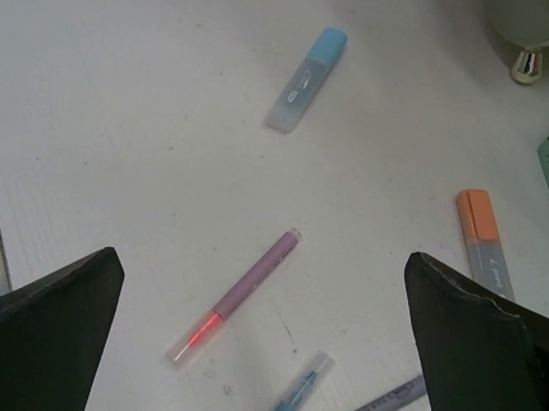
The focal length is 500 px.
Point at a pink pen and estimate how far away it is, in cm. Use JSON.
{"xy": [215, 316], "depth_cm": 32.1}
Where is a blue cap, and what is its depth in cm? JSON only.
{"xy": [329, 46], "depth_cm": 43.7}
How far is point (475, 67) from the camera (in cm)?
45.6
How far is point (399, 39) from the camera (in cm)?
47.0
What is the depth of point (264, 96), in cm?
42.6
